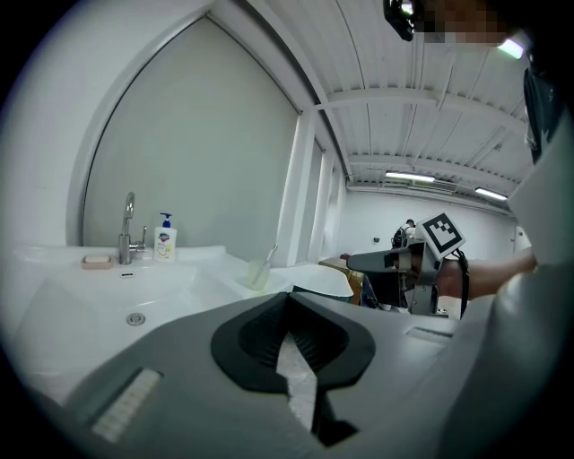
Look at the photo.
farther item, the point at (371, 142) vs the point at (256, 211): the point at (371, 142)
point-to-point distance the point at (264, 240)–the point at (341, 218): 2.96m
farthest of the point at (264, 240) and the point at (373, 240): the point at (373, 240)
